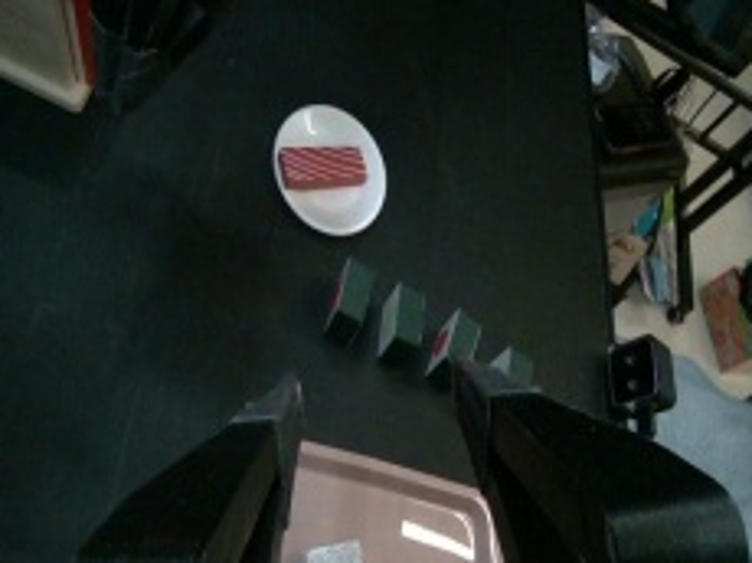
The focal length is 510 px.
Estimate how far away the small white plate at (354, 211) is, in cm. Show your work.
Actual size ≈ 8.8 cm
Edge pixels: (292, 207), (368, 131)
Size in the image = √((368 - 292)² + (207 - 131)²) = 107 px
Distance from the camera = focal length · actual size / size in the image = 510 · 8.8 / 107 = 41.9 cm
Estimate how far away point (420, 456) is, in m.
0.38
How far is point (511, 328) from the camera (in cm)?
43.5
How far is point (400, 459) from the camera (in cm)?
37.8
